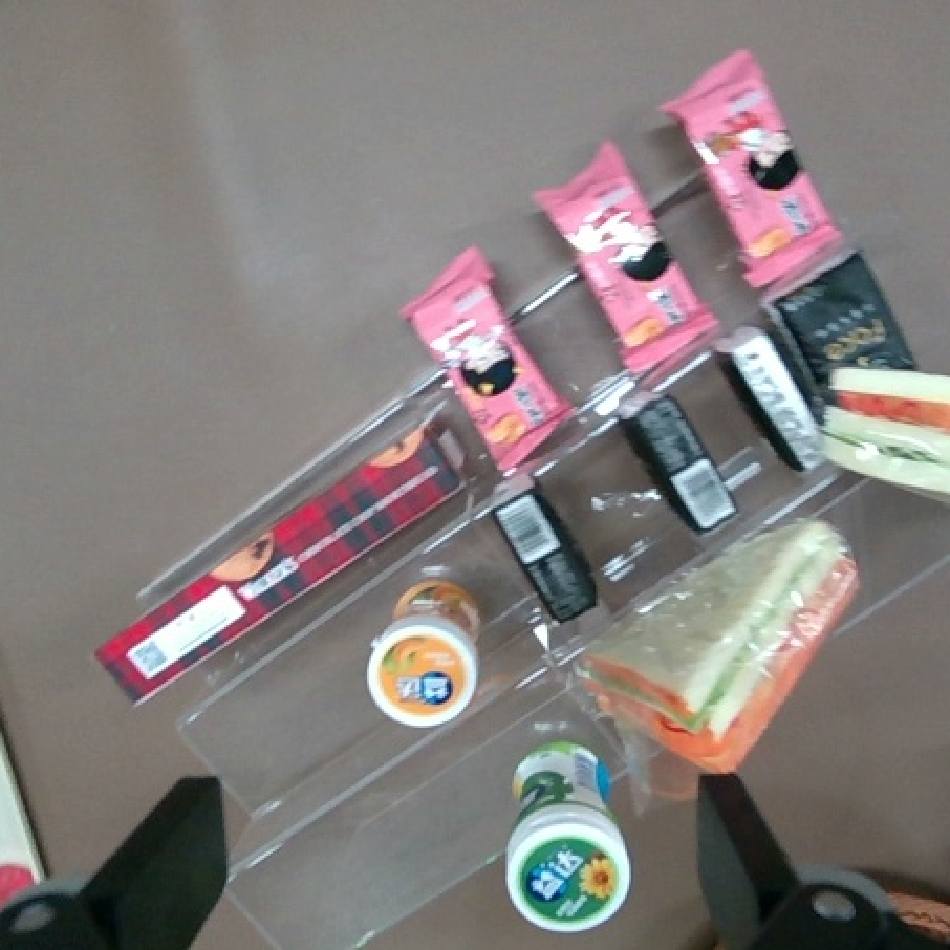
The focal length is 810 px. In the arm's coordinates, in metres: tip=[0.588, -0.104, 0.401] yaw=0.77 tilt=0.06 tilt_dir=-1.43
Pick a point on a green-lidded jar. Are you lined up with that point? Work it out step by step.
Green-lidded jar: at (569, 860)
Going straight down, the gripper lands at: (519, 517)
Gap right in the image: about 0.022 m
Gap up in the image: about -0.141 m
Image right, in the arm's axes = (cos(yaw), sin(yaw)) = (cos(0.77), sin(0.77)) = (0.718, 0.696)
Image up, in the arm's axes = (-sin(yaw), cos(yaw)) = (-0.696, 0.718)
Move = gap right * image right + gap up * image up = 0.022 * (0.718, 0.696) + (-0.141) * (-0.696, 0.718) = (0.114, -0.086) m
New position = tip + move = (0.588, -0.104) + (0.114, -0.086) = (0.702, -0.190) m
Length of the move = sqrt(0.114^2 + (-0.086)^2) = 0.143 m
Lined up (within 0.02 m)? 0.143 >= 0.02, so no
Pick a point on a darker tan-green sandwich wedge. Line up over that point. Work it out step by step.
Darker tan-green sandwich wedge: at (728, 640)
Going straight down, the gripper lands at: (519, 517)
Gap right in the image: about 0.090 m
Gap up in the image: about -0.037 m
Image right, in the arm's axes = (cos(yaw), sin(yaw)) = (cos(0.77), sin(0.77)) = (0.718, 0.696)
Image up, in the arm's axes = (-sin(yaw), cos(yaw)) = (-0.696, 0.718)
Move = gap right * image right + gap up * image up = 0.090 * (0.718, 0.696) + (-0.037) * (-0.696, 0.718) = (0.090, 0.036) m
New position = tip + move = (0.588, -0.104) + (0.090, 0.036) = (0.678, -0.068) m
Length of the move = sqrt(0.090^2 + 0.036^2) = 0.097 m
Lined up before the move (within 0.02 m)? 0.097 >= 0.02, so no
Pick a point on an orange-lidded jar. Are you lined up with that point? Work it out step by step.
Orange-lidded jar: at (422, 672)
Going straight down, the gripper lands at: (519, 517)
Gap right in the image: about -0.050 m
Gap up in the image: about -0.073 m
Image right, in the arm's axes = (cos(yaw), sin(yaw)) = (cos(0.77), sin(0.77)) = (0.718, 0.696)
Image up, in the arm's axes = (-sin(yaw), cos(yaw)) = (-0.696, 0.718)
Move = gap right * image right + gap up * image up = -0.050 * (0.718, 0.696) + (-0.073) * (-0.696, 0.718) = (0.015, -0.087) m
New position = tip + move = (0.588, -0.104) + (0.015, -0.087) = (0.603, -0.191) m
Length of the move = sqrt(0.015^2 + (-0.087)^2) = 0.088 m
Lined up (within 0.02 m)? 0.088 >= 0.02, so no
